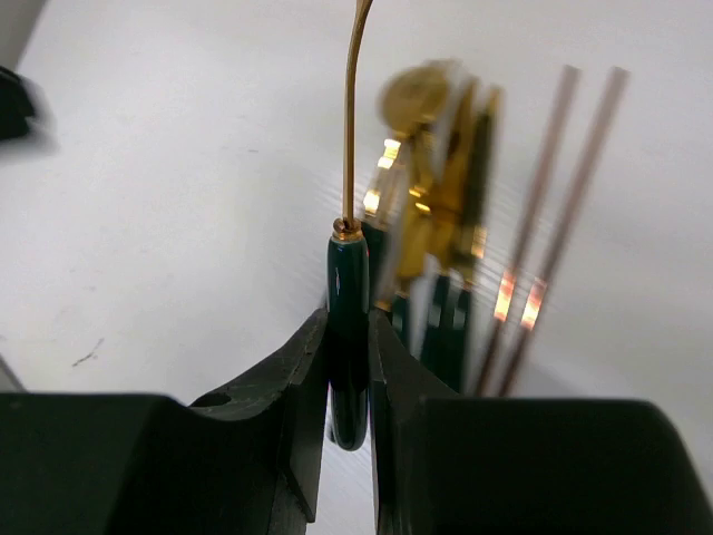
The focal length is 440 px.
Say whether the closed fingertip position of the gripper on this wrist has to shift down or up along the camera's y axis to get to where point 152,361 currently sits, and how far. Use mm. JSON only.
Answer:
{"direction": "down", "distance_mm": 53}

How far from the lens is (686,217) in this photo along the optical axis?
0.203 meters

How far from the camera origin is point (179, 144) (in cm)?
33.5

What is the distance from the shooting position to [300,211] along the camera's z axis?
11.26 inches

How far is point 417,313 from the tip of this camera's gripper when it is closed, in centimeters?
10.4

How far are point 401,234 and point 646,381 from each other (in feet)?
0.466

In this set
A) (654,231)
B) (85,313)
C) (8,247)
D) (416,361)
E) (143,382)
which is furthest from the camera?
(8,247)

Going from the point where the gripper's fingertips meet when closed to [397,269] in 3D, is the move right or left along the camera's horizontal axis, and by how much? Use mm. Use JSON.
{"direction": "right", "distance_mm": 23}

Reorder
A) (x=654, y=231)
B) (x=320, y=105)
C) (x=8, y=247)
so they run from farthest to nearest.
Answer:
(x=8, y=247) > (x=320, y=105) > (x=654, y=231)

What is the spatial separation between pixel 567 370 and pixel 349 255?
15.5cm

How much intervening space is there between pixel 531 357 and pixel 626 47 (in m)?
0.166

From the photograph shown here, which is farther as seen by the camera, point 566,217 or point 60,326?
point 60,326

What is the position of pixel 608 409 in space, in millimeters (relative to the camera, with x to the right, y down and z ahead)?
(19, 11, 34)

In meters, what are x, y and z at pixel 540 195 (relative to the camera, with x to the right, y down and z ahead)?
(0.092, -0.036, 0.230)

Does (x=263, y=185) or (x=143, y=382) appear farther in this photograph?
(x=143, y=382)

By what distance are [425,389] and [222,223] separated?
26.1 centimetres

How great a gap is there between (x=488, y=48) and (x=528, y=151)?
0.067m

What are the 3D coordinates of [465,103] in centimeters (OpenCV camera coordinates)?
(5.6, -9.2, 24.9)

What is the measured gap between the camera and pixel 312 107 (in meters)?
0.291

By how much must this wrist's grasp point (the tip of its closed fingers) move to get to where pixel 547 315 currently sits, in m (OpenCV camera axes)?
(0.098, 0.007, 0.073)

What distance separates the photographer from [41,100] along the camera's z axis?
1.355ft

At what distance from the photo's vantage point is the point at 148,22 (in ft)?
1.200

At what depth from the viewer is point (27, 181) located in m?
0.409

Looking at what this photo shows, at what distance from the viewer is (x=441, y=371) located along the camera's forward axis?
23.3 centimetres

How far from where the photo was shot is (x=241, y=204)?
306 millimetres

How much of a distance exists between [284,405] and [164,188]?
31.2cm

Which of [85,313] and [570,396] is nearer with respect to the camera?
[570,396]
